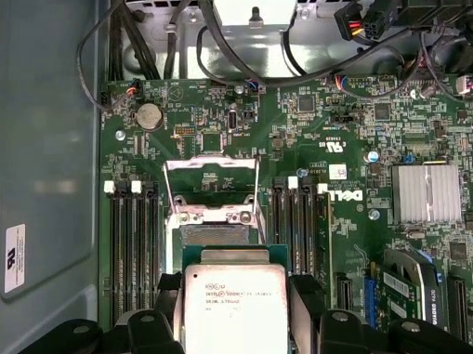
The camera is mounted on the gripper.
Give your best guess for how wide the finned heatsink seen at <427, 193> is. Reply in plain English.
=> Just about 4.6cm.
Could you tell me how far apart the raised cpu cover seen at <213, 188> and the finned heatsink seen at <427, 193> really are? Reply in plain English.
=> Roughly 15.8cm in a straight line.
